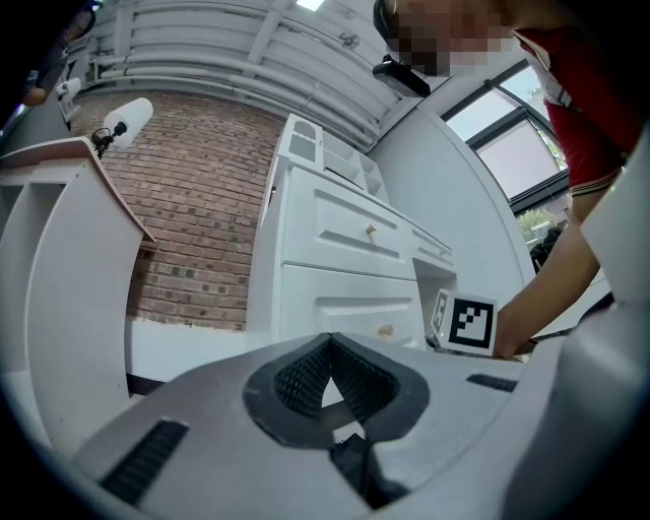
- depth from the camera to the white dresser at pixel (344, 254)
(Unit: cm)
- 29.0 cm
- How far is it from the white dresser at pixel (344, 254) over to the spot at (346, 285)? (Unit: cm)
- 6.1 cm
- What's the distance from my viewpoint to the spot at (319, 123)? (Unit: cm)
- 151.4 cm
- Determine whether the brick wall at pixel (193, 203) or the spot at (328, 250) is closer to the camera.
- The spot at (328, 250)
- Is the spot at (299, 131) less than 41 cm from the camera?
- No
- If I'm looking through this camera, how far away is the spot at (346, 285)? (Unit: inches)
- 10.5 in
